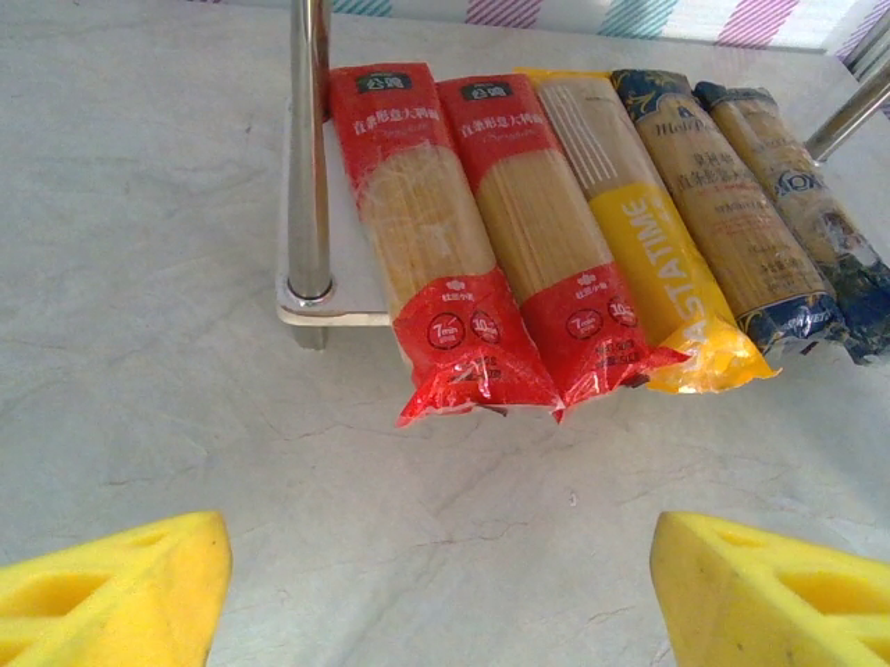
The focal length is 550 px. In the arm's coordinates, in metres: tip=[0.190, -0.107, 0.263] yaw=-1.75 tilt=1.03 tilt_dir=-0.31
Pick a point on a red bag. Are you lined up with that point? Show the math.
Red bag: pixel (465, 341)
Spot straight below the gripper: (346, 633)
Gap right in the picture ≈ 0.043 m
Gap up in the picture ≈ 0.126 m
Picture right, in the arm's axes = (cos(yaw), sin(yaw)) = (cos(-1.75), sin(-1.75)) = (-0.178, -0.984)
Picture up, in the arm's axes = (-sin(yaw), cos(yaw)) = (0.984, -0.178)
Move = gap right × picture right + gap up × picture up = 0.043 × (-0.178, -0.984) + 0.126 × (0.984, -0.178) = (0.116, -0.065) m
Target = tip + move = (0.190, -0.107) + (0.116, -0.065) = (0.306, -0.172) m
Distance to move = √(0.116² + (-0.065)²) = 0.133 m
Lined up (within 0.02 m)? 0.133 ≥ 0.02, so no
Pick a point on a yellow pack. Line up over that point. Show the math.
Yellow pack: pixel (684, 311)
Spot straight below the gripper: (346, 633)
Gap right in the picture ≈ 0.182 m
Gap up in the picture ≈ 0.164 m
Picture right, in the arm's axes = (cos(yaw), sin(yaw)) = (cos(-1.75), sin(-1.75)) = (-0.178, -0.984)
Picture up, in the arm's axes = (-sin(yaw), cos(yaw)) = (0.984, -0.178)
Move = gap right × picture right + gap up × picture up = 0.182 × (-0.178, -0.984) + 0.164 × (0.984, -0.178) = (0.129, -0.208) m
Target = tip + move = (0.190, -0.107) + (0.129, -0.208) = (0.319, -0.315) m
Distance to move = √(0.129² + (-0.208)²) = 0.245 m
Lined up before moving (within 0.02 m)? 0.245 ≥ 0.02, so no
